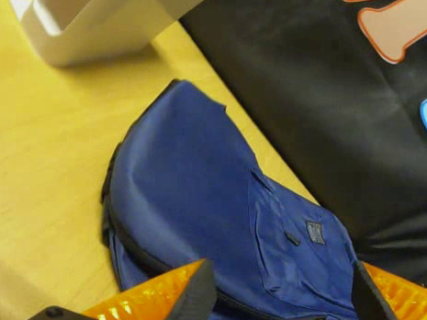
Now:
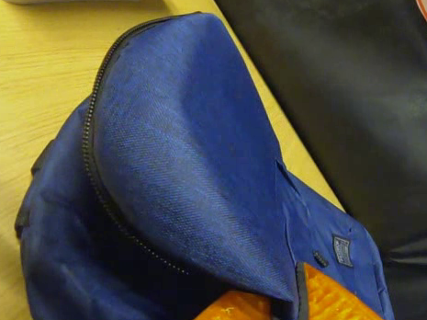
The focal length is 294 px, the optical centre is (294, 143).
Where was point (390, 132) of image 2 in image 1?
[350, 137]
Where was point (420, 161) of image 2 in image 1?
[379, 158]
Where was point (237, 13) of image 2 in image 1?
[212, 48]
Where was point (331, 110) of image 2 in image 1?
[299, 124]
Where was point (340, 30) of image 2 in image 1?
[298, 57]
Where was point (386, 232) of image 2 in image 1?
[360, 222]
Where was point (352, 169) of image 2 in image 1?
[322, 171]
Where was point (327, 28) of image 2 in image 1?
[287, 56]
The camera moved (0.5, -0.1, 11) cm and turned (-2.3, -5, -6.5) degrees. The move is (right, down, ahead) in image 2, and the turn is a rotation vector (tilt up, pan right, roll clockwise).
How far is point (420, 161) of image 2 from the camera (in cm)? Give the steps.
Match in image 1: (379, 158)
Lens distortion: too large to triangulate
Estimated depth ≈ 54.2 cm
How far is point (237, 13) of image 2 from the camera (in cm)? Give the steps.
Match in image 1: (212, 48)
Lens distortion: too large to triangulate
Estimated depth ≈ 51.1 cm
